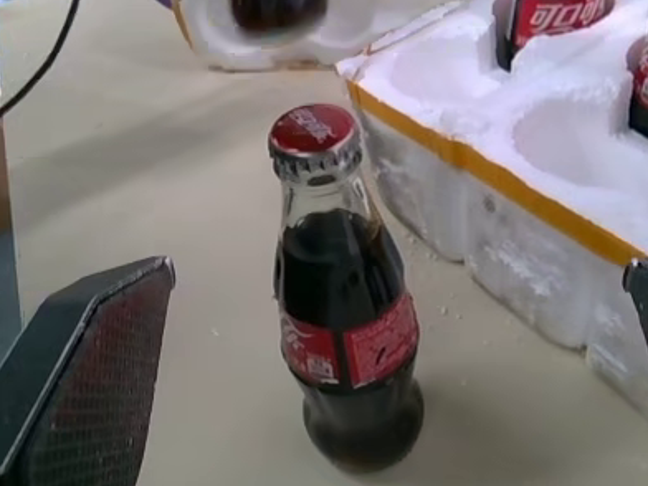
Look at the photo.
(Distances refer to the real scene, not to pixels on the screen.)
Next, the distance between pixel (420,243) and pixel (614,407). Tell me briefly. Answer: The distance from pixel (420,243) to pixel (614,407) is 0.136 m.
Estimate the distance between the camera and pixel (614,407). Tell me briefly. Answer: The camera sees pixel (614,407) at a depth of 0.305 m.
Please estimate how far pixel (440,55) lies from pixel (361,100). Tell me briefly. Answer: From pixel (440,55) to pixel (361,100) it is 0.057 m.
If I drew a straight line from pixel (572,366) to pixel (278,144), how long would it be? Use a full sentence. Answer: A string stretched from pixel (572,366) to pixel (278,144) would measure 0.198 m.
Is pixel (361,100) in front of pixel (419,470), as seen from the camera? Yes or no? Answer: No.
